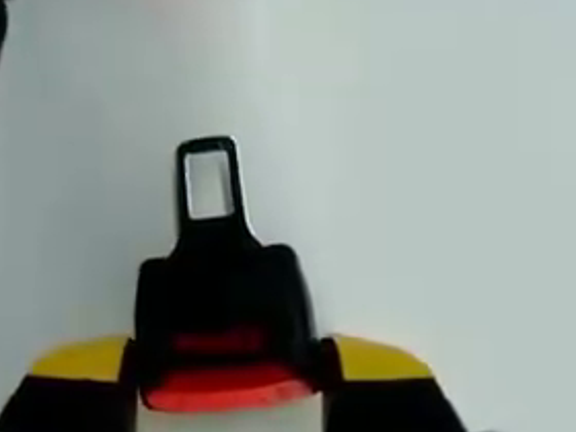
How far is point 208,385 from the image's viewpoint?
10.7 centimetres

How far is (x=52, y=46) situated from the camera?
0.552 ft

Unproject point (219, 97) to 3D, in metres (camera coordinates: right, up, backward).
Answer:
(-0.026, 0.046, -0.163)

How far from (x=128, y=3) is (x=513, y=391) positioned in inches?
9.19

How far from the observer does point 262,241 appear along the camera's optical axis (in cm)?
14.6

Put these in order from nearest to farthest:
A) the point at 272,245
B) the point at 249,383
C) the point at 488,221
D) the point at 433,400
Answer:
the point at 433,400
the point at 249,383
the point at 272,245
the point at 488,221

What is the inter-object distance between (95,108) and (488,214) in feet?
0.53

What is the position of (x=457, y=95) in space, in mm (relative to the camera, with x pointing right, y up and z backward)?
(74, 48, -170)

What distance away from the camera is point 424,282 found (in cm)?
14.4

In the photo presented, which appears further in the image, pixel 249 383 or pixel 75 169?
pixel 75 169

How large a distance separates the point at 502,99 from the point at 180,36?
146 millimetres

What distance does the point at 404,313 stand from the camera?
14.0 centimetres

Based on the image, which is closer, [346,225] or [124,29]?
[346,225]

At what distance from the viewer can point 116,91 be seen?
6.36 inches

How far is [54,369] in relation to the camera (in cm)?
8.3

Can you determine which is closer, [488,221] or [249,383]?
[249,383]

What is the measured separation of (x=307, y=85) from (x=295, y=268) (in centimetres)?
7.8

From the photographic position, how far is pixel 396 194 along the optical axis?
15.4cm

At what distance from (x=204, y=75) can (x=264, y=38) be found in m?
0.03

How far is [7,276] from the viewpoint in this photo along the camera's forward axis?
0.440 feet

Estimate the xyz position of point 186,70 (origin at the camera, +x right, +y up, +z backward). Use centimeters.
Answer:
(-4.1, 5.9, -16.6)

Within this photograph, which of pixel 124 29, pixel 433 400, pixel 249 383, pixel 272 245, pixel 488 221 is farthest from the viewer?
pixel 124 29

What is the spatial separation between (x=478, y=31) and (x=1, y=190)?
22.6cm
